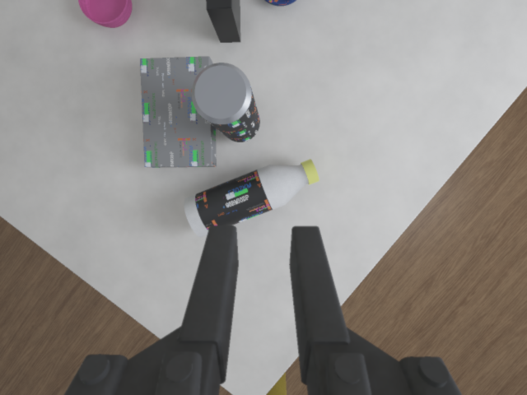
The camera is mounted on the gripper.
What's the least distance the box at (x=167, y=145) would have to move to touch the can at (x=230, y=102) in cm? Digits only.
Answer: 0.7
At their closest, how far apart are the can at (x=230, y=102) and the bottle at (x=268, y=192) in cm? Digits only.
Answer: 4.1
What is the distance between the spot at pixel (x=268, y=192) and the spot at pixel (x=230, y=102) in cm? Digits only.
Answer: 11.9
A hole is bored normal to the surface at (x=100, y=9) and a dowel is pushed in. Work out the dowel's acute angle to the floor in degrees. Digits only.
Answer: 90
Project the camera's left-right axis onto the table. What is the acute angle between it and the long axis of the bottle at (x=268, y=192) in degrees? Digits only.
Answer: 22
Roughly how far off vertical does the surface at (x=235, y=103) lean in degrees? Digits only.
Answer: 90
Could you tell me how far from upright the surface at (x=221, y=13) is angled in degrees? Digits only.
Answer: 0
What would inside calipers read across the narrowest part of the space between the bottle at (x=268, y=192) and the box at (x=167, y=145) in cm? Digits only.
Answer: 2.5
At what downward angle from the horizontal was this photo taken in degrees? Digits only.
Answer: 85
